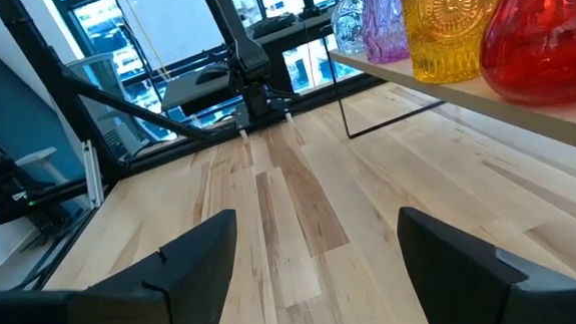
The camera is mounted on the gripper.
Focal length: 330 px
In gripper coordinates, the offset from the fingertips to the tall pink-purple vase seen at (385, 31) is 3.3 in right, 2.7 in up and 9.9 in forward.
The red vase seen at (543, 35) lies to the gripper's right.
The lateral and vertical move bringing the gripper in line with the amber vase seen at (447, 9) is 3.5 in right and 3.0 in up.
According to the wrist camera, the red vase seen at (543, 35) sits relative to the claw's center line at 2.4 in up.
